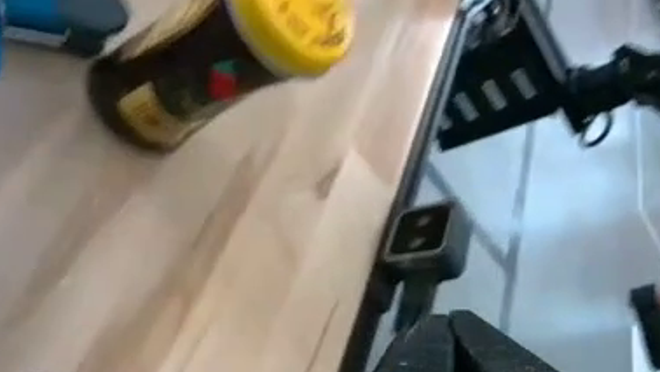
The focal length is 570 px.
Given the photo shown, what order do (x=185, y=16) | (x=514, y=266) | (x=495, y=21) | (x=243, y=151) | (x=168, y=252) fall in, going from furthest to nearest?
(x=514, y=266) > (x=495, y=21) > (x=243, y=151) > (x=168, y=252) > (x=185, y=16)

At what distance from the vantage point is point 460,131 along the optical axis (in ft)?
2.65

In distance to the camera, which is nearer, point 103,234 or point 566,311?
point 103,234

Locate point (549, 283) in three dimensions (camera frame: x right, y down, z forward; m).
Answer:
(0.995, 0.442, 2.452)

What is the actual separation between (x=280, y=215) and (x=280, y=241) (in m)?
0.01

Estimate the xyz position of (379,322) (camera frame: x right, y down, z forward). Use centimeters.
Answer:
(3.1, 8.5, 34.5)

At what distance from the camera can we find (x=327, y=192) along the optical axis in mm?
350

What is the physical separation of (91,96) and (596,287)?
3.16m

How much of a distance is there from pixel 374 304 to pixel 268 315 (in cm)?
8.4

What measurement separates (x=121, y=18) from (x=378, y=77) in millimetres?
220

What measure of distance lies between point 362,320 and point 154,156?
0.509 ft

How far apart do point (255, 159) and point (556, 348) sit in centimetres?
238.6

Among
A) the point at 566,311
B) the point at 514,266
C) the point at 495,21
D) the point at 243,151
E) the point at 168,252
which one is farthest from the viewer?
the point at 566,311

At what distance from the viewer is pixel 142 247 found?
0.25m

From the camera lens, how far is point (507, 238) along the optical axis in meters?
2.24

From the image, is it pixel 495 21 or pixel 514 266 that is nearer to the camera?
pixel 495 21

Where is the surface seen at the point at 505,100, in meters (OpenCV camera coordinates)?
(0.236, -0.114, 0.749)

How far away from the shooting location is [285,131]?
0.34 meters

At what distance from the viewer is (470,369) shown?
0.263 ft

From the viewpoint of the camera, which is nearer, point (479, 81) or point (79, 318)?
point (79, 318)

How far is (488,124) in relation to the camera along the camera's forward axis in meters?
0.78

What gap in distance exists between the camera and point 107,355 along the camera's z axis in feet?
0.74

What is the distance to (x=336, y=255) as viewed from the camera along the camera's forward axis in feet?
1.11
